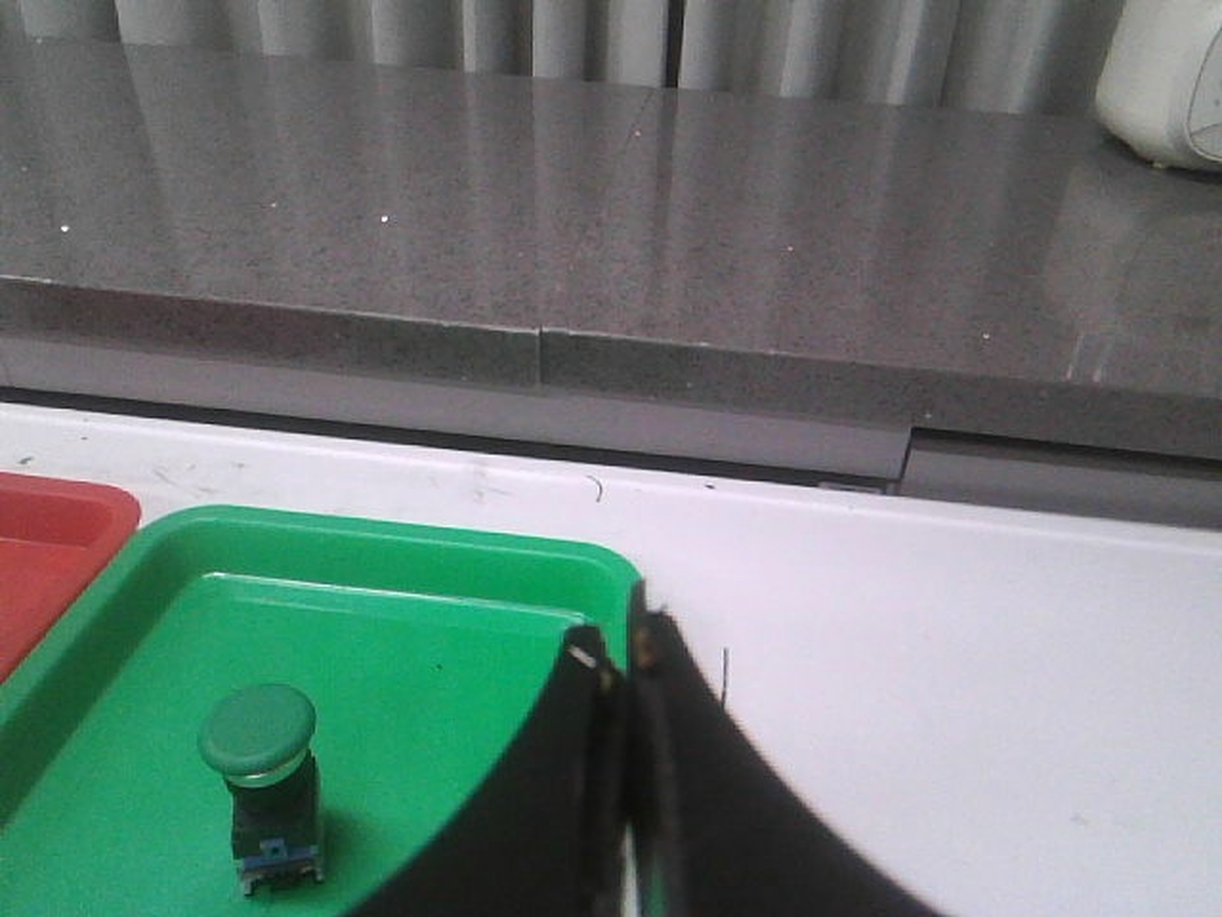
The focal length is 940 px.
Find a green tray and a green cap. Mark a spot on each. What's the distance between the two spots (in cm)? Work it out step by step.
Green tray: at (422, 635), depth ≈ 46.8 cm
Green cap: at (256, 734), depth ≈ 32.1 cm
Difference across the image ≈ 2.8 cm
Depth difference = 46.8 - 32.1 = 14.7 cm
Distance = √(difference across the image² + depth difference²) = √(2.8² + 14.7²) = 15.0 cm
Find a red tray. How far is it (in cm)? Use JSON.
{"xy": [62, 526], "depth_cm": 51.1}
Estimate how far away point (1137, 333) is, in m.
0.58
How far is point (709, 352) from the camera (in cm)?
54.2
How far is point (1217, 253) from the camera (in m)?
0.70
